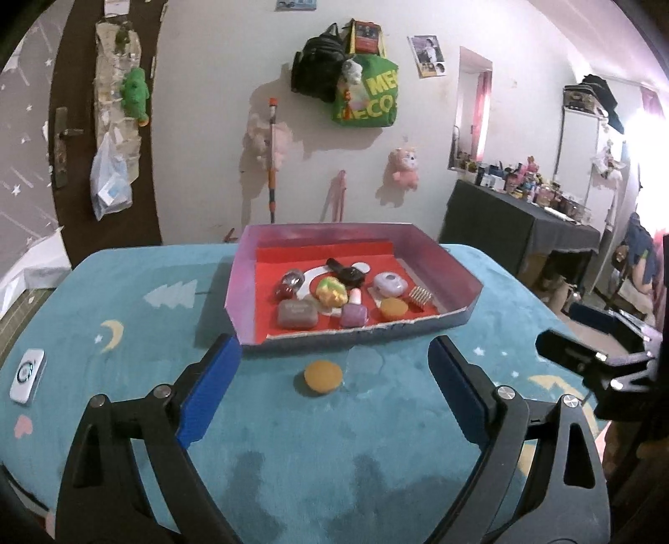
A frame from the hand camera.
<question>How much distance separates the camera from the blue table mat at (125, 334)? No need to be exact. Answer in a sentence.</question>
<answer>From the lens, the blue table mat at (125, 334) is about 10 inches away.</answer>
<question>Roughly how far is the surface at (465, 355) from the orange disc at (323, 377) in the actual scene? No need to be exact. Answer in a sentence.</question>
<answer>The segment joining the surface at (465, 355) and the orange disc at (323, 377) has a length of 7 inches.</answer>
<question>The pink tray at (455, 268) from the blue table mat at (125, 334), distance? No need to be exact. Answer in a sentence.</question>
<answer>In the real scene, the pink tray at (455, 268) and the blue table mat at (125, 334) are separated by 19 inches, point to point.</answer>
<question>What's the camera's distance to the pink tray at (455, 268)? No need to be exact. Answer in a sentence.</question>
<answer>Looking through the camera, the pink tray at (455, 268) is about 14 inches away.</answer>
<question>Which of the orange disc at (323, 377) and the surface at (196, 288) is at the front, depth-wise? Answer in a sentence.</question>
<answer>Between the orange disc at (323, 377) and the surface at (196, 288), the one closer to the camera is the orange disc at (323, 377).</answer>
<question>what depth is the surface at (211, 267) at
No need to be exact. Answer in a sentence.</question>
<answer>As far as I can tell, the surface at (211, 267) is 16 inches from the camera.</answer>
